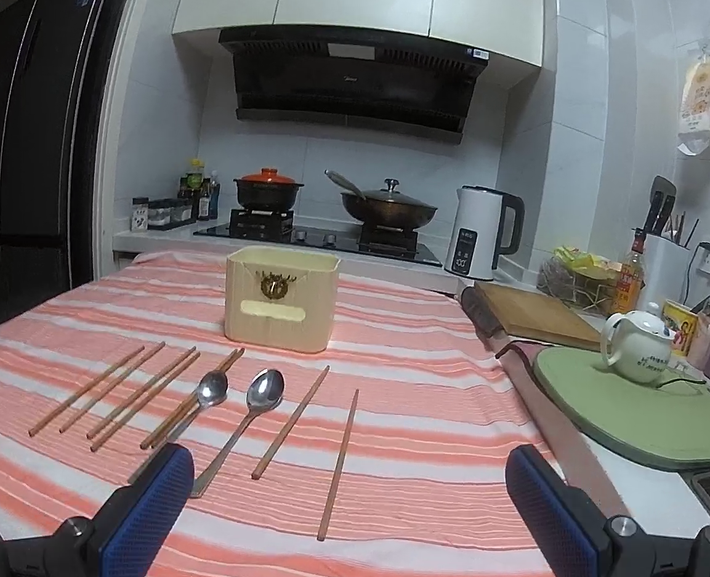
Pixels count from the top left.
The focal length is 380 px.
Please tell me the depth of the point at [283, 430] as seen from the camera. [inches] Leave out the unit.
14.1
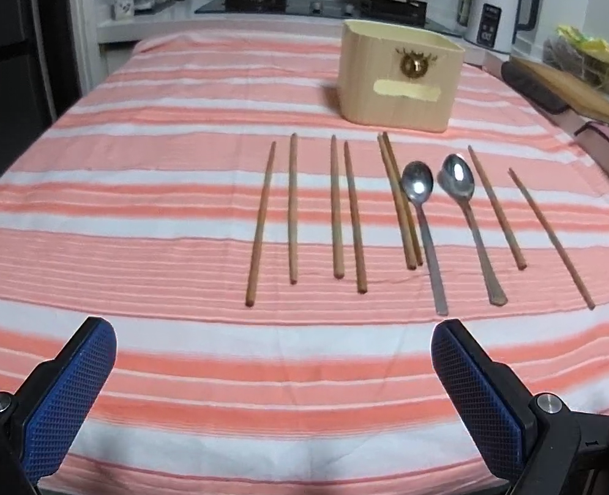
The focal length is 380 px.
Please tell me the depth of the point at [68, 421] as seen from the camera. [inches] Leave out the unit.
2.9
